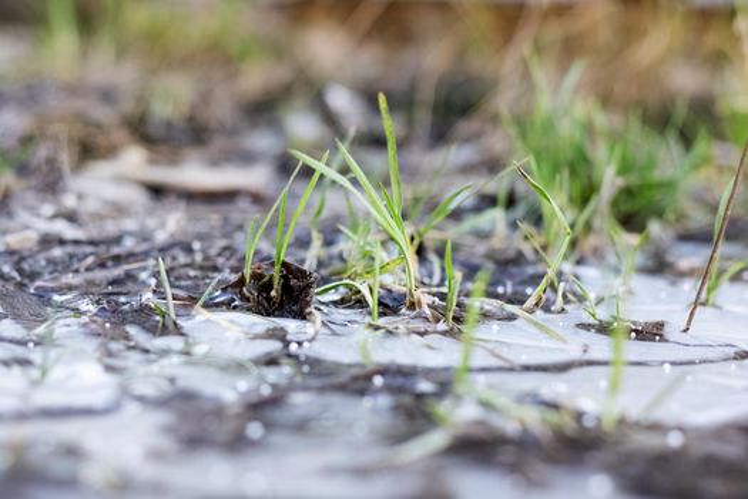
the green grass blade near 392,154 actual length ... 4.6 cm
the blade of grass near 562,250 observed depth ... 51.3 cm
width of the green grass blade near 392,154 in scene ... 0.3 cm
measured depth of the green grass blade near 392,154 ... 51.2 cm
